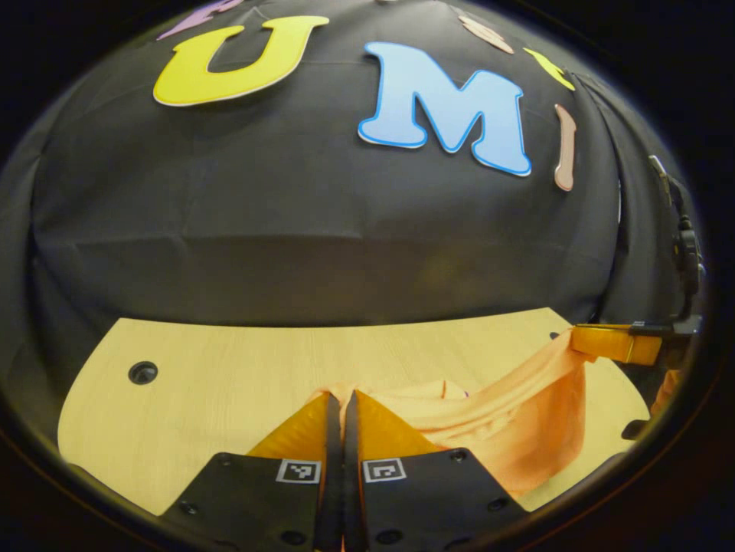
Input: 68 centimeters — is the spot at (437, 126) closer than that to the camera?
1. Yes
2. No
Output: 1
